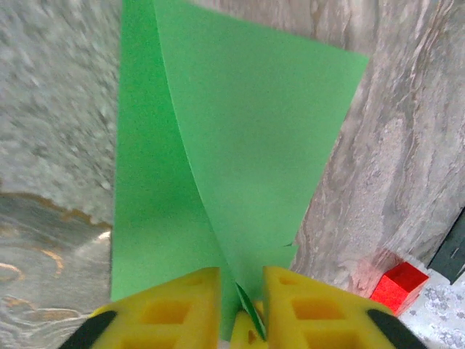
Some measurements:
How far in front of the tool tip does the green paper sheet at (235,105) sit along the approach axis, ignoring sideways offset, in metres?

Roughly 0.028 m ahead of the tips.

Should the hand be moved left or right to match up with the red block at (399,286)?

Right, no doubt.

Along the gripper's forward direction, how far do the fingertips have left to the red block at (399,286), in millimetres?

173 mm along the approach axis.

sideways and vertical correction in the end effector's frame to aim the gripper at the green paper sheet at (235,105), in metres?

Move 0.002 m left and 0.051 m up.

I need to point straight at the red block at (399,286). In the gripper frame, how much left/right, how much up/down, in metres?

Move the gripper 0.187 m right and 0.187 m down.

